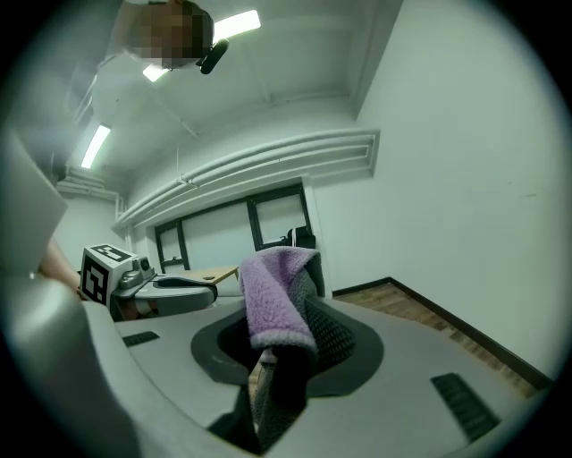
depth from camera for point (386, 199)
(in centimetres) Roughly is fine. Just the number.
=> 155
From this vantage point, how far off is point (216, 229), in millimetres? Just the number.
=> 2350
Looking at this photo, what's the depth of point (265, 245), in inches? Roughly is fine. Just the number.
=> 87
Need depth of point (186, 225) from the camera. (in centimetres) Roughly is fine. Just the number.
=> 244
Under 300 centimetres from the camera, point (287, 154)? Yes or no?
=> Yes.
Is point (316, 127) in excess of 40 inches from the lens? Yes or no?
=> Yes.
